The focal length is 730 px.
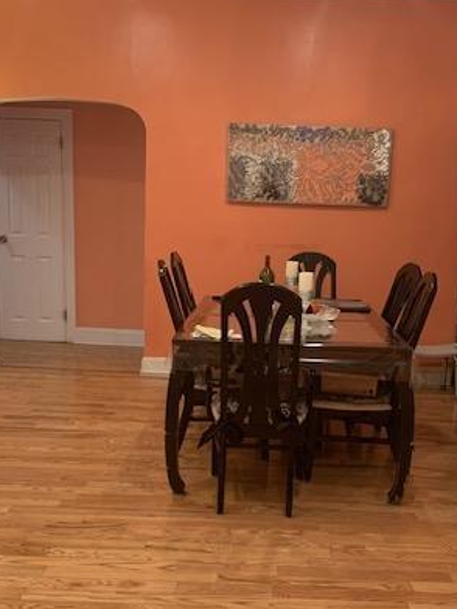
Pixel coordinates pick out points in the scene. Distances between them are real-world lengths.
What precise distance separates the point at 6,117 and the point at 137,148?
120 centimetres

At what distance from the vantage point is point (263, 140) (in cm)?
540

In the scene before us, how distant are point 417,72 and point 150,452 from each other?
333 centimetres

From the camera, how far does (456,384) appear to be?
5.22 meters

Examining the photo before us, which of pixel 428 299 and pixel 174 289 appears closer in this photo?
pixel 428 299

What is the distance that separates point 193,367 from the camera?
128 inches

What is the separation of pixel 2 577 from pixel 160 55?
3.93 metres

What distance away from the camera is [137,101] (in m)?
5.47

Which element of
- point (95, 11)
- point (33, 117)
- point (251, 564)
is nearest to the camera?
point (251, 564)

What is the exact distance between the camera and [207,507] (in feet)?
10.8

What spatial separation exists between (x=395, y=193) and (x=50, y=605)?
3.93 m

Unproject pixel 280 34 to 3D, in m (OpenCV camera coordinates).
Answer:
(0.38, -1.92, 5.33)

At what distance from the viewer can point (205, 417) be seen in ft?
13.6

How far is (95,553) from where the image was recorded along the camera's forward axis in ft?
9.32

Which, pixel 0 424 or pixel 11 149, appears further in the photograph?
pixel 11 149

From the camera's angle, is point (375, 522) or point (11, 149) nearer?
point (375, 522)

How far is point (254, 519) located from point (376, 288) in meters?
2.78

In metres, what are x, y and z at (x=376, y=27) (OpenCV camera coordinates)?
(1.06, -1.97, 5.28)

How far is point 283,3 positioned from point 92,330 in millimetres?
3275

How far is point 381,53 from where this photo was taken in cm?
530

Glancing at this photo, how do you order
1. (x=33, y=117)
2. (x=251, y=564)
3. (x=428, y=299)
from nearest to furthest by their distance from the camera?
(x=251, y=564) < (x=428, y=299) < (x=33, y=117)

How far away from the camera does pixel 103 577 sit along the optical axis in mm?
2666

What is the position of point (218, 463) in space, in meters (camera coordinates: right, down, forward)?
(-0.05, 0.74, 3.36)
